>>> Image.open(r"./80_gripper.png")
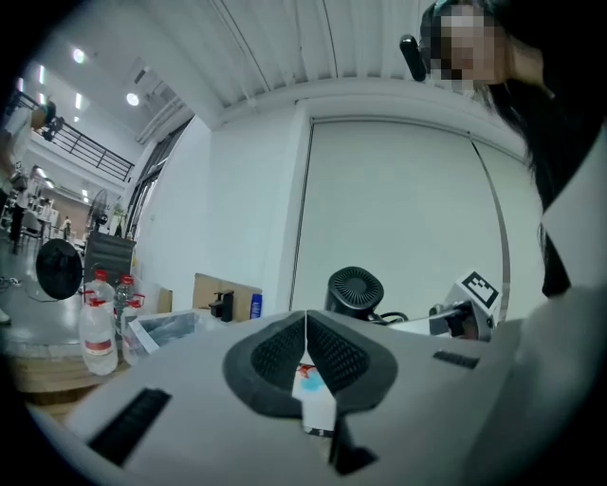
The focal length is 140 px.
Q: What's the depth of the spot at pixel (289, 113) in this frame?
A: 108.5 centimetres.
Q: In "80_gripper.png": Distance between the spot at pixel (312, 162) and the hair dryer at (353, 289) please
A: 116.6 centimetres.
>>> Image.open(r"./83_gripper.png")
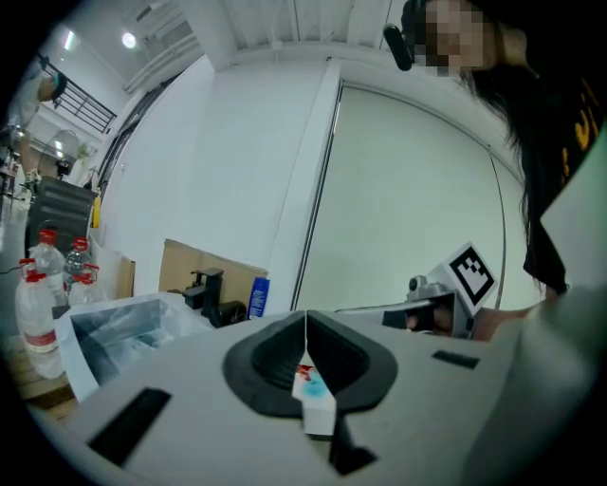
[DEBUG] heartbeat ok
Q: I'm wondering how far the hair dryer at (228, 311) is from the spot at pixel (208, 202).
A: 48.2 centimetres.
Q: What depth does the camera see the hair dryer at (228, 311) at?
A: 38.4 centimetres.
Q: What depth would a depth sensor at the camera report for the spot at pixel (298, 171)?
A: 54.3 centimetres.
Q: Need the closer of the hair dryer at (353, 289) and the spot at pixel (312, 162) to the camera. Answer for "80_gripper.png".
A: The hair dryer at (353, 289).
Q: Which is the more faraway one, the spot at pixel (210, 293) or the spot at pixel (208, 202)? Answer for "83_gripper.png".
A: The spot at pixel (208, 202).
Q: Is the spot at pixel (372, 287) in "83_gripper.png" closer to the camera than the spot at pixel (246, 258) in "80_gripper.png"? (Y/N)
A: Y.
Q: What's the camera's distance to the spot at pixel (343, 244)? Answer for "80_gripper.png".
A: 89.8 centimetres.
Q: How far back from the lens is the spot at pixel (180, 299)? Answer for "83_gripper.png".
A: 43.1 centimetres.
